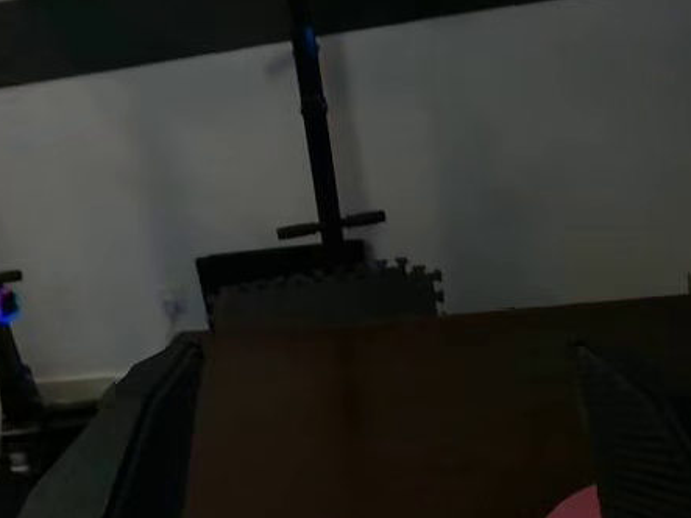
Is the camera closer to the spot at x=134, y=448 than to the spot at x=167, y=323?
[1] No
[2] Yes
2
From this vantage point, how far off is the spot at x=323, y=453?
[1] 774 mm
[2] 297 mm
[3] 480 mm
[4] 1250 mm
3
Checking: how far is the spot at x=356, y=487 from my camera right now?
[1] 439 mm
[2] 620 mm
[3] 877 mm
1
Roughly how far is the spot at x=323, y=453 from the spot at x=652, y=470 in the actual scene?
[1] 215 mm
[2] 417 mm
2
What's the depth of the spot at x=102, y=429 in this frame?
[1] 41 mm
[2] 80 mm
2
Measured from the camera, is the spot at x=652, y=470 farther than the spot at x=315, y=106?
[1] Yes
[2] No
2
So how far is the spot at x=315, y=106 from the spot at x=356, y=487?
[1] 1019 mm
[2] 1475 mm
1
